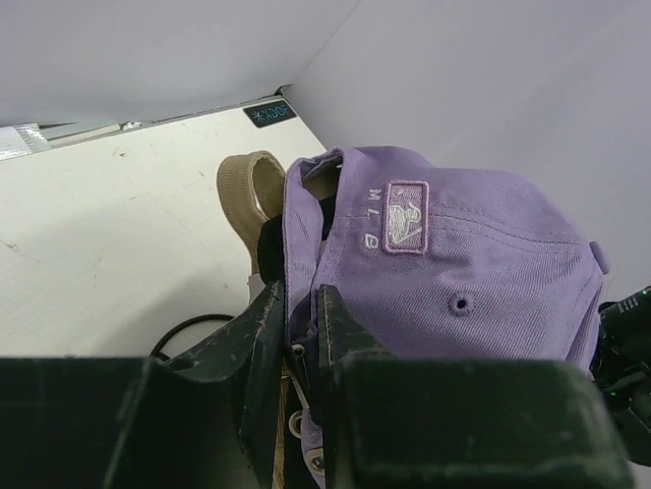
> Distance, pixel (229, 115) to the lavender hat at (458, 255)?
Approximately 439mm.
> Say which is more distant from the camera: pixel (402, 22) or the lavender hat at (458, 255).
Pixel (402, 22).
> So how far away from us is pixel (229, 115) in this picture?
Approximately 516mm.
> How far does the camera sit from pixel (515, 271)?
Approximately 149mm.
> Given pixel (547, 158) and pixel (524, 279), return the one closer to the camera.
Pixel (524, 279).
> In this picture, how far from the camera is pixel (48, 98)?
Approximately 333mm.
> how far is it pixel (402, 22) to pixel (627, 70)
Approximately 285mm.
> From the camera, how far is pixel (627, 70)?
Approximately 469mm.
